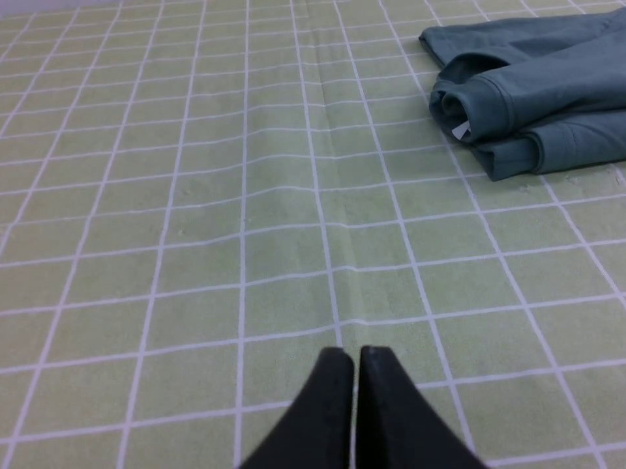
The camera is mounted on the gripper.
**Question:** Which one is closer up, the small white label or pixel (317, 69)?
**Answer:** the small white label

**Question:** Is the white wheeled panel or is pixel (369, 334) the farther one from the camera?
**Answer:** This photo doesn't show any white wheeled panel.

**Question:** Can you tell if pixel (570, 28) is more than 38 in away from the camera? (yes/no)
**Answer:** no

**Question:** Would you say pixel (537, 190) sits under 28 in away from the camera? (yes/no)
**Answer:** yes

